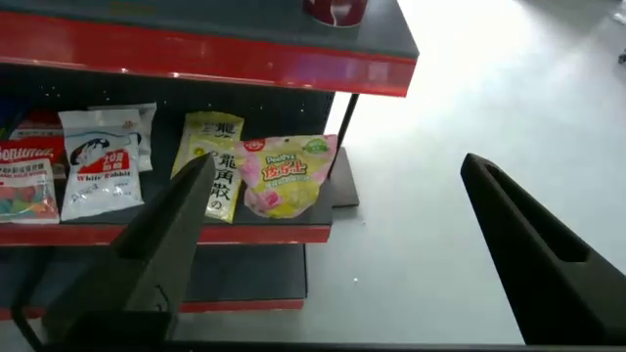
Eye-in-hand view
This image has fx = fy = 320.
### Length of the straight line joining pixel column 281, row 22 and the pink bag at column 284, row 176 in mm?
311

### How much distance separates the camera from the pink bag at column 284, row 176 in mm?
587

### Does pixel column 29, row 304 lie farther from the camera than pixel column 390, row 160? Reply YES or NO.
NO

